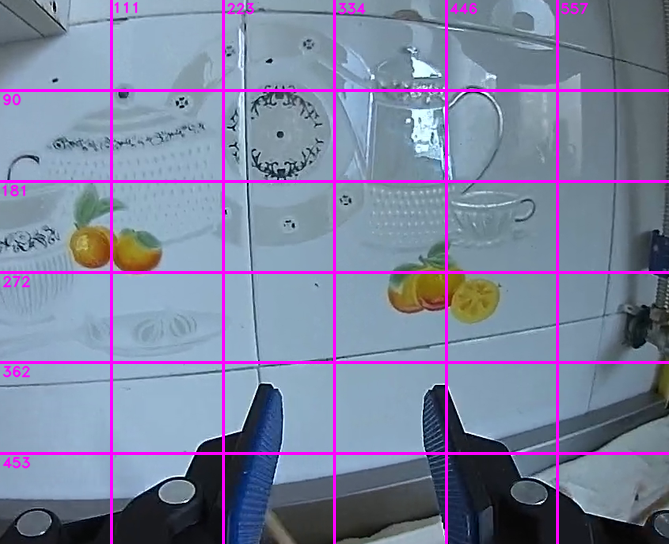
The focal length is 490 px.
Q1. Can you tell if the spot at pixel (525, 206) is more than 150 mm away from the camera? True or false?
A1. True.

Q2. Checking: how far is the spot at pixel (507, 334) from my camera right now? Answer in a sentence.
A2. That's 402 mm.

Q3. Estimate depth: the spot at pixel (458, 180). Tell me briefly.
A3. 357 mm or so.

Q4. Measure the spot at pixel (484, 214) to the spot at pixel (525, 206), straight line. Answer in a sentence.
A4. It comes to 41 mm.

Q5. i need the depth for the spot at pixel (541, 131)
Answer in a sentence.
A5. I'd say 367 mm.

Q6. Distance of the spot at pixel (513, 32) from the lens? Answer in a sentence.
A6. The spot at pixel (513, 32) sits about 342 mm away.

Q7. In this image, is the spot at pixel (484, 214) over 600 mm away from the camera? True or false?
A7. False.

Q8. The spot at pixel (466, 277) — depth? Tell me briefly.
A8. Roughly 377 mm.

